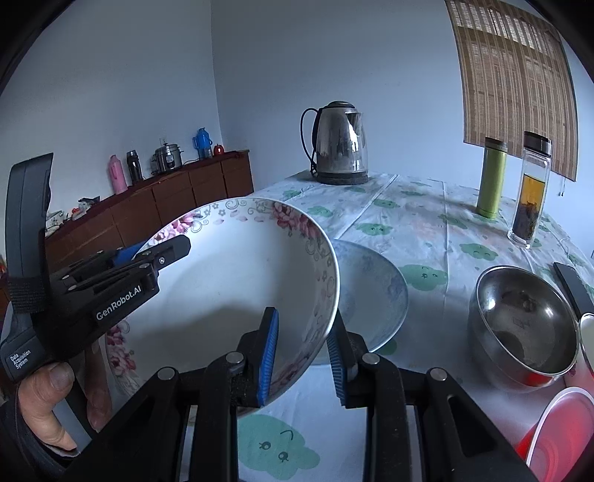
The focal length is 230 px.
[request] Could you tell me how far apart the pale blue ceramic plate at column 371, row 293 and the tabletop at column 419, row 230 really are? Roughly is fine. Say it as you would aloud.
[reply] twenty centimetres
[request] So how far away from us is the pale blue ceramic plate at column 371, row 293 in this picture? Roughly is fine. Say it as you would aloud.
[reply] twenty-three centimetres
[request] For the tabletop at column 419, row 230 and the spot at pixel column 230, row 327, whose distance to the camera is larger?
[reply] the tabletop at column 419, row 230
[request] How far is the spot at pixel column 216, row 200 located from the spot at pixel column 361, row 65? Roughly is fine. Say it as you would aloud.
[reply] one hundred eighty-five centimetres
[request] please estimate depth for the spot at pixel column 300, row 131
Roughly is fine. Say it as you would aloud.
[reply] one hundred ninety-two centimetres
[request] What's the length of the vector from the spot at pixel column 300, row 131 to the spot at pixel column 270, row 339? Roughly is fine. Say it as you would aloud.
[reply] two hundred nineteen centimetres
[request] Ranking the spot at pixel column 183, row 254 and the spot at pixel column 299, row 190 by distance from the camera, which comes out farther?
[reply] the spot at pixel column 299, row 190
